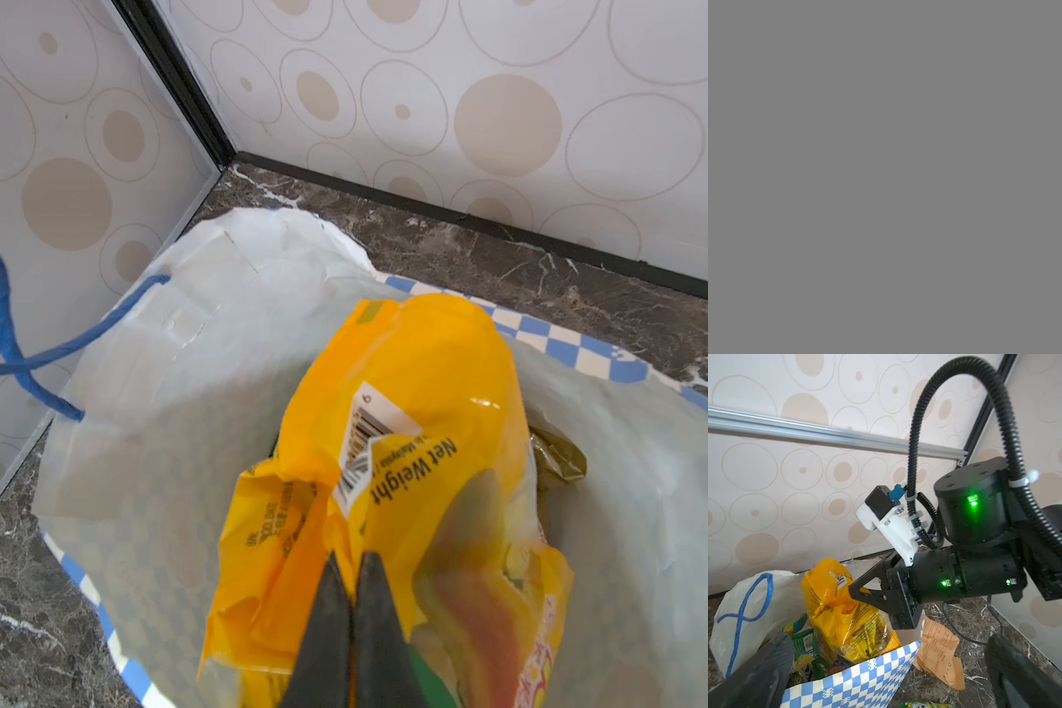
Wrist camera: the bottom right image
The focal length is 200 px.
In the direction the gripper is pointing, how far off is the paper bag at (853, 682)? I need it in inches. 3.5 inches.
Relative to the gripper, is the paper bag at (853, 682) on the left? yep
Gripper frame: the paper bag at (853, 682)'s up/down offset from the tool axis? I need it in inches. A correction of 7.6 inches down.
